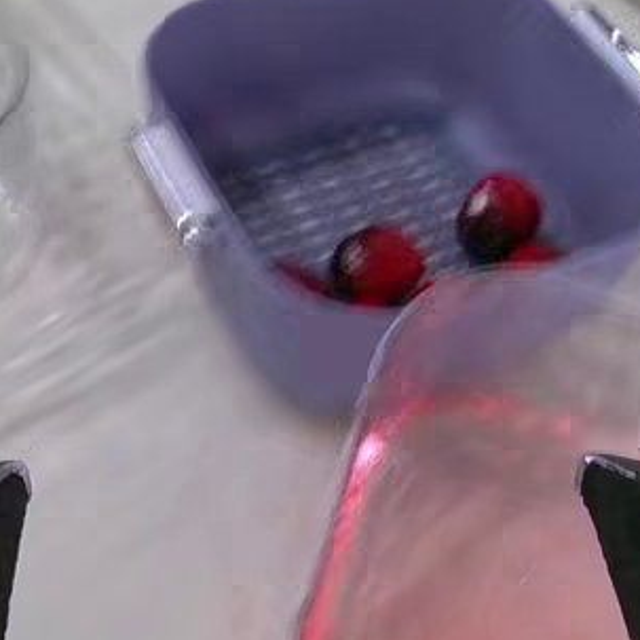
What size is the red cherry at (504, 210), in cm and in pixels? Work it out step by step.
Actual span ≈ 3.0 cm
Edges: (462, 244), (532, 189)
Span in pixels = √((532 − 462)² + (244 − 189)²) = 89 px
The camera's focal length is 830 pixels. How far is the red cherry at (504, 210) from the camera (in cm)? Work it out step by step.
Distance from the camera = focal length × actual span ÷ span in pixels = 830 × 3.0 ÷ 89 = 28.0 cm
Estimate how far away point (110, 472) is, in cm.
25.7
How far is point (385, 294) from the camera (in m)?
0.271
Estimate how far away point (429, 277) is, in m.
0.298
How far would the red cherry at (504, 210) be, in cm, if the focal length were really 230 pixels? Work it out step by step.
Distance from the camera = focal length × actual span ÷ span in pixels = 230 × 3.0 ÷ 89 = 7.8 cm
